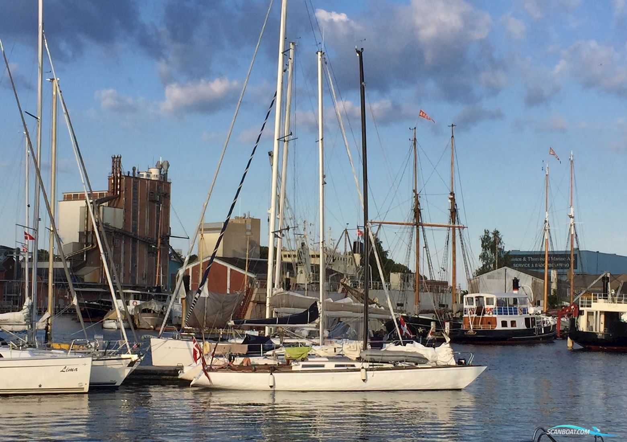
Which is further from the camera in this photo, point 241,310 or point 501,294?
point 501,294

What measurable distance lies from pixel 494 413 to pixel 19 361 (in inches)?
689

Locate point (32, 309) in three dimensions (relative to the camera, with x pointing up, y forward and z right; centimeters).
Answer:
(-410, 3866, -1301)

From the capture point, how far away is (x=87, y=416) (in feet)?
90.2

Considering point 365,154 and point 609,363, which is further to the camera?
point 609,363

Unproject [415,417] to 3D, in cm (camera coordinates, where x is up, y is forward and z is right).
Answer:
(-664, 2819, 344)

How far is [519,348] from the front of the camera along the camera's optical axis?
233 ft

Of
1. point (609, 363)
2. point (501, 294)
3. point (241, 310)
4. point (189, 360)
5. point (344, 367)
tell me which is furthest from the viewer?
point (501, 294)

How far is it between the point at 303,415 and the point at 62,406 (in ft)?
27.8

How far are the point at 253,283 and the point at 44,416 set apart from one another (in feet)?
90.5

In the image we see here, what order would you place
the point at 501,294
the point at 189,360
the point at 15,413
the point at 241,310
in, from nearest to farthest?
the point at 15,413 → the point at 189,360 → the point at 241,310 → the point at 501,294

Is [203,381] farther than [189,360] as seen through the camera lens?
No

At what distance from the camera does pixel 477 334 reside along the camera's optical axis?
76.7 metres

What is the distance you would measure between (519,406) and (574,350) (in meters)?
40.4

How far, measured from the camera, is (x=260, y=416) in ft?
91.0

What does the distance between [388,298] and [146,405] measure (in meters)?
11.5

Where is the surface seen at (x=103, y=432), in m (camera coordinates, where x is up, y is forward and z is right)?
(-6.30, 24.84, -6.23)

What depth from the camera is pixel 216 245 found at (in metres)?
39.7

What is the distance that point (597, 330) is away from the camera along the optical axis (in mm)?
71188

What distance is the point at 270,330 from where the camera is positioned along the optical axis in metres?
40.2

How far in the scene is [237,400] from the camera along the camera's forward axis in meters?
31.3

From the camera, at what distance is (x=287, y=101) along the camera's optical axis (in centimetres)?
4622

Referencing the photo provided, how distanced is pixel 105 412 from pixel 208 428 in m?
4.56
